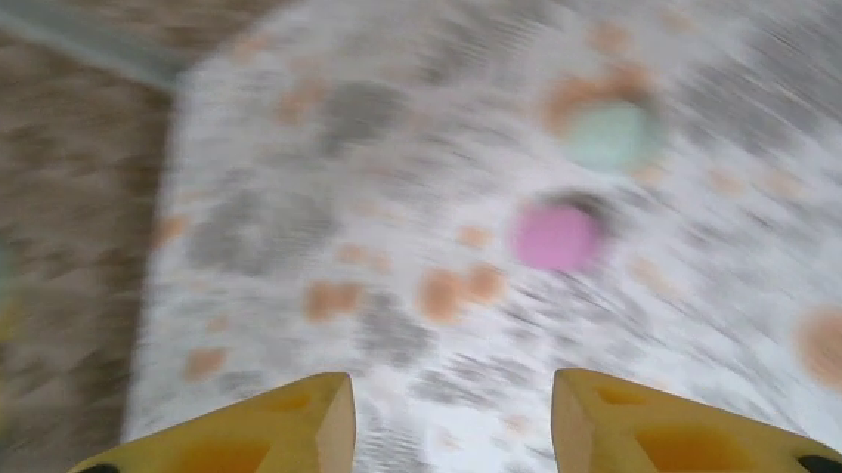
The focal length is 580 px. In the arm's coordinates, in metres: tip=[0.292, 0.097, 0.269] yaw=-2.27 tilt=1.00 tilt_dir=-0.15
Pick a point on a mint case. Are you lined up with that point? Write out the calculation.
Mint case: pixel (615, 133)
Going straight down, the gripper lands at: (788, 388)
Offset right in the picture ≈ -0.063 m
Offset up in the picture ≈ 0.153 m
Picture right, in the arm's axes = (cos(yaw), sin(yaw)) = (cos(-2.27), sin(-2.27)) = (-0.644, -0.765)
Picture up, in the arm's axes = (-sin(yaw), cos(yaw)) = (0.765, -0.644)
Move = offset right × picture right + offset up × picture up = -0.063 × (-0.644, -0.765) + 0.153 × (0.765, -0.644) = (0.158, -0.050) m
New position = tip + move = (0.292, 0.097) + (0.158, -0.050) = (0.450, 0.047) m
Length of the move = √(0.158² + (-0.050)²) = 0.166 m
Lined up (within 0.02 m)? 0.166 ≥ 0.02, so no
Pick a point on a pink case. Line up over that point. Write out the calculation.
Pink case: pixel (556, 234)
Going straight down, the gripper lands at: (788, 388)
Offset right in the picture ≈ -0.110 m
Offset up in the picture ≈ 0.096 m
Picture right, in the arm's axes = (cos(yaw), sin(yaw)) = (cos(-2.27), sin(-2.27)) = (-0.644, -0.765)
Picture up, in the arm's axes = (-sin(yaw), cos(yaw)) = (0.765, -0.644)
Move = offset right × picture right + offset up × picture up = -0.110 × (-0.644, -0.765) + 0.096 × (0.765, -0.644) = (0.144, 0.022) m
New position = tip + move = (0.292, 0.097) + (0.144, 0.022) = (0.436, 0.119) m
Length of the move = √(0.144² + 0.022²) = 0.146 m
Lined up before the move (within 0.02 m)? 0.146 ≥ 0.02, so no
